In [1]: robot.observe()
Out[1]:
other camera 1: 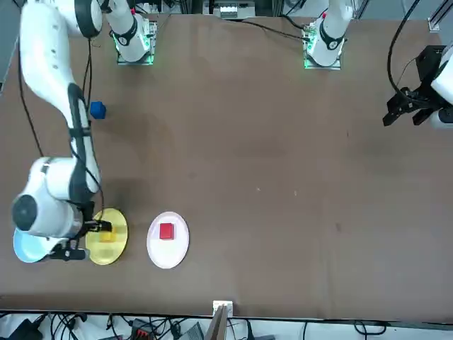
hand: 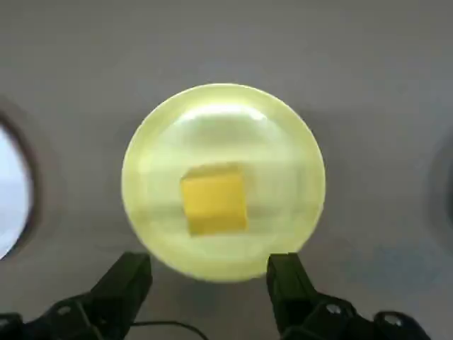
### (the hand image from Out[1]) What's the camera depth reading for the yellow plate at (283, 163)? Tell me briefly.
Its depth is about 257 mm.

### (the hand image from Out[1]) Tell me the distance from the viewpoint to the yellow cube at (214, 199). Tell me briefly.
Estimated at 221 mm.

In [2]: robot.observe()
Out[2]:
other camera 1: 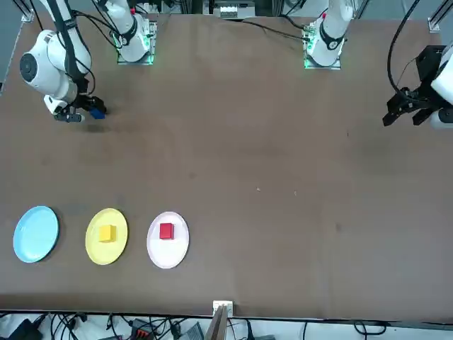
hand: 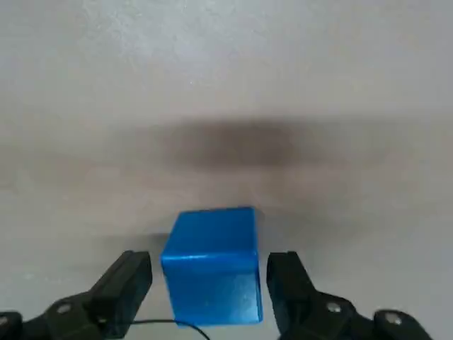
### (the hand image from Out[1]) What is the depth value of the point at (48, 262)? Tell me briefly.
Roughly 285 mm from the viewpoint.

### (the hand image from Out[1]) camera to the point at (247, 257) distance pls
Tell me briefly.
274 mm.

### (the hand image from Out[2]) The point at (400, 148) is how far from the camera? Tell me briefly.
162 mm or so.

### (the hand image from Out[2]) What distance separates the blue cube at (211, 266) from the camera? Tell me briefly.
Roughly 133 mm from the viewpoint.

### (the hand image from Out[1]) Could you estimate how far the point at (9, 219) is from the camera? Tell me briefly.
Depth: 266 mm.

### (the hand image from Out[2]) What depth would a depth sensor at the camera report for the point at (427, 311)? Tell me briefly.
Looks like 202 mm.

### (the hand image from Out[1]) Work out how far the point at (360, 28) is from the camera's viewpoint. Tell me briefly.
The camera is 239 mm from the point at (360, 28).

